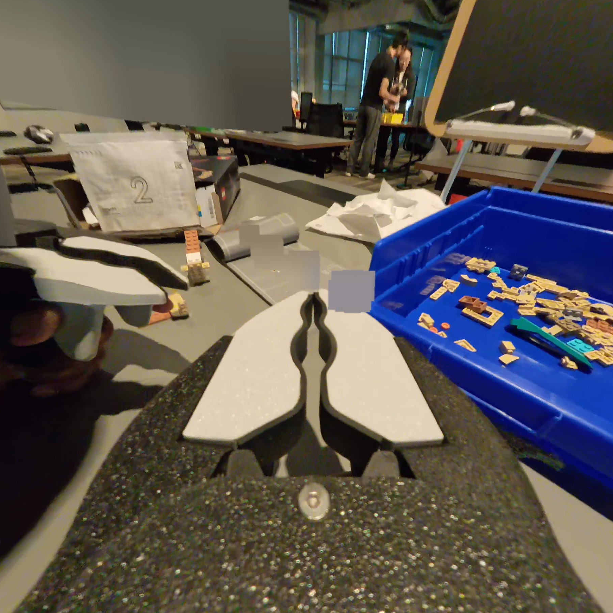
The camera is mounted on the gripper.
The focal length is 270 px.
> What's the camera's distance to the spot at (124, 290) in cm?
I'd say 14.7cm.
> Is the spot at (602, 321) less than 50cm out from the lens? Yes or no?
yes
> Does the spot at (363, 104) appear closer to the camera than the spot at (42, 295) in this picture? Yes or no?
no
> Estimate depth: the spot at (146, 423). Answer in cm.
Roughly 6.7cm.
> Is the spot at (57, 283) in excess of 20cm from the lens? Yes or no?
no
